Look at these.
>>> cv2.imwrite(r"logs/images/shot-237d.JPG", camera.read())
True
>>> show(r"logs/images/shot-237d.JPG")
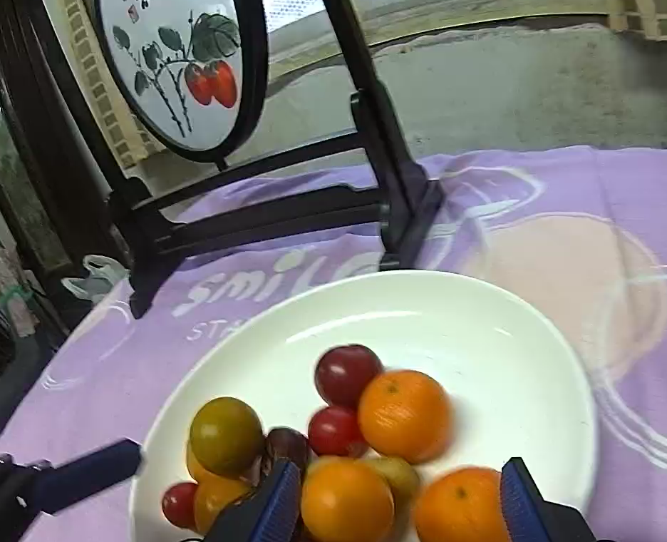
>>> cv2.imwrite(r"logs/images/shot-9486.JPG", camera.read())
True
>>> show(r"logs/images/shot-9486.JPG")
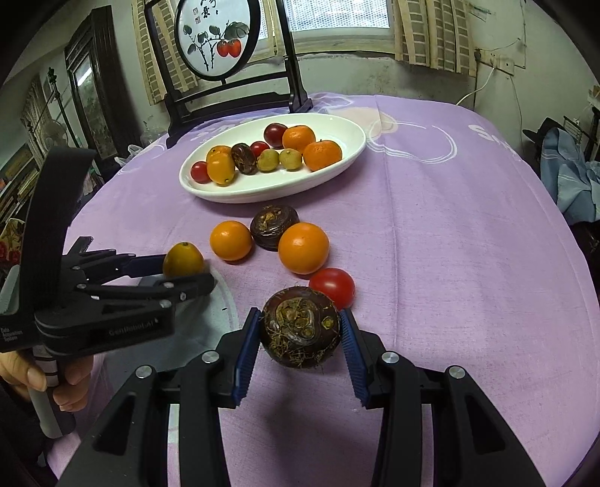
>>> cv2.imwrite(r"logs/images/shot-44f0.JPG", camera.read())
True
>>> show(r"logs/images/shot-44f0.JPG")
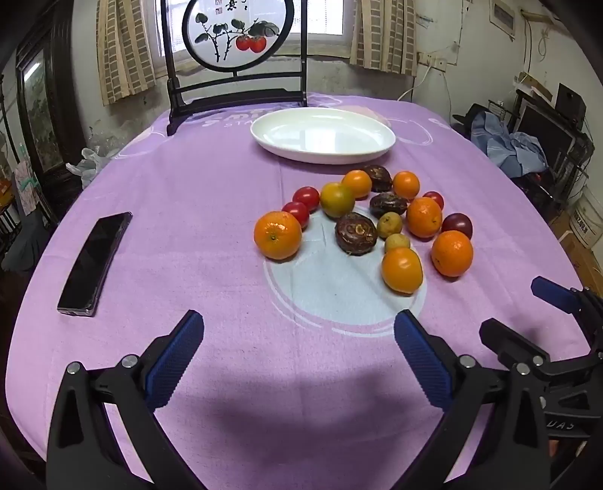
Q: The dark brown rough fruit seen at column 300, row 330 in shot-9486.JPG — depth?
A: 10.2 cm
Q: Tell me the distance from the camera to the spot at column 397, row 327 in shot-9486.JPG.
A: 13.7 cm
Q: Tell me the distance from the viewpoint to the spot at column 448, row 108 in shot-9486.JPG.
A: 36.9 cm
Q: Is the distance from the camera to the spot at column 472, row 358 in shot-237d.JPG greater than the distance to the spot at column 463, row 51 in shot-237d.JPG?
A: No
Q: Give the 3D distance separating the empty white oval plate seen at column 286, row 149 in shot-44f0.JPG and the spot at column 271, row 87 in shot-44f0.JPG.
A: 96.4 cm
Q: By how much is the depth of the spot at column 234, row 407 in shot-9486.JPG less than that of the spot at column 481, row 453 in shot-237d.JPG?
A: 12.4 cm
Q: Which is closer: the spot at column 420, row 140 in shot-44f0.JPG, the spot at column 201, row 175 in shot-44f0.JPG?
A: The spot at column 201, row 175 in shot-44f0.JPG
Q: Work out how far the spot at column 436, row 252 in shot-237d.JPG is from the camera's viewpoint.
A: 35.1 cm
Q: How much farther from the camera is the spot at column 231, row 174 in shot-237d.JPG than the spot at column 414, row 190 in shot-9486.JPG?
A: 20.0 cm
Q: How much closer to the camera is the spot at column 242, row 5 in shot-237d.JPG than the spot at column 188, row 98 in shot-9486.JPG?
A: 17.7 cm
